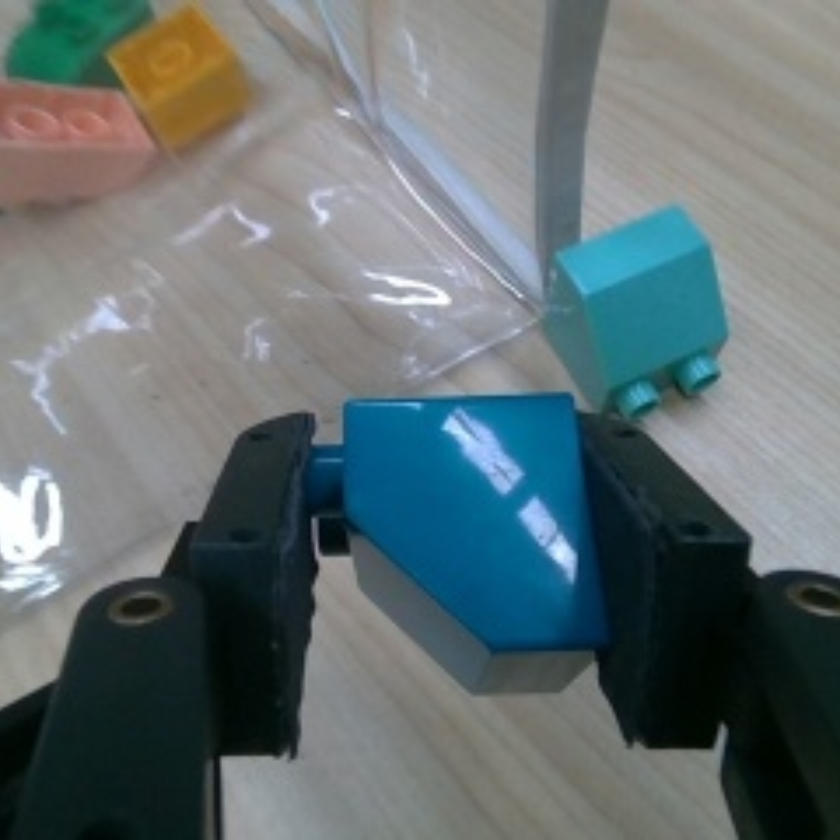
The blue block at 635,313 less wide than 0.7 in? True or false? False.
